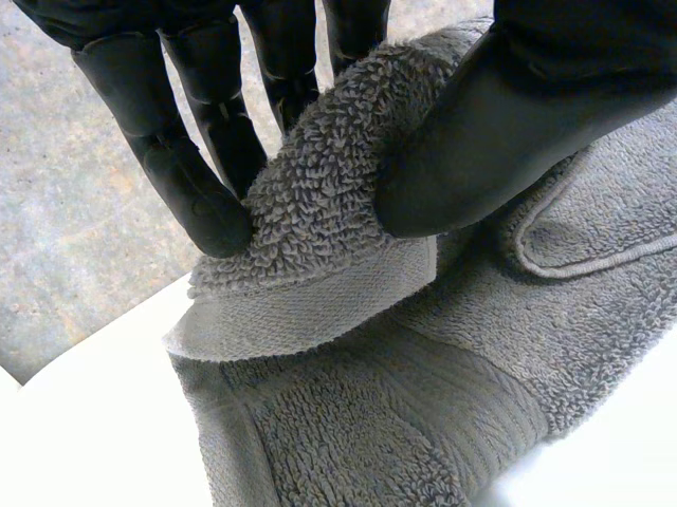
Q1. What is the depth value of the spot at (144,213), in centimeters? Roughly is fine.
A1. Approx. 55 centimeters.

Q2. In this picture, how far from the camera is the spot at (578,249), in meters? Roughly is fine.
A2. Approx. 0.17 meters.

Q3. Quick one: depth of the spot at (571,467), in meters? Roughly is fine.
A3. Approx. 0.13 meters.

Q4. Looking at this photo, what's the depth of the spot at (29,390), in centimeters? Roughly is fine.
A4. Approx. 48 centimeters.

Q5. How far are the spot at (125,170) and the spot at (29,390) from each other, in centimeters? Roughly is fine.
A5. Approx. 28 centimeters.

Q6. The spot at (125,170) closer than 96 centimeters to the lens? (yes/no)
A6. Yes.

